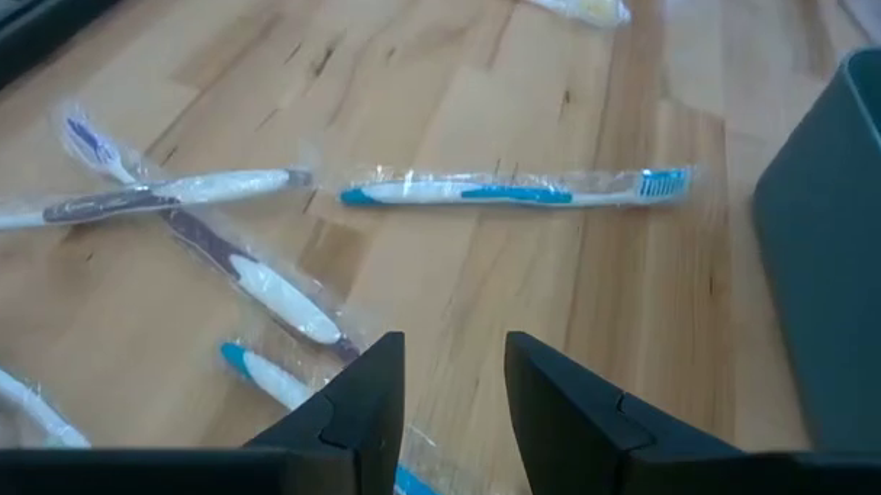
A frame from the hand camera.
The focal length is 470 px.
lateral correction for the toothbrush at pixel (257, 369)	Left
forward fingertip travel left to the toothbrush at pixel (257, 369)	0.062 metres
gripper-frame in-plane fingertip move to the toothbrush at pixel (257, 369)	Left: 0.074 metres / down: 0.047 metres
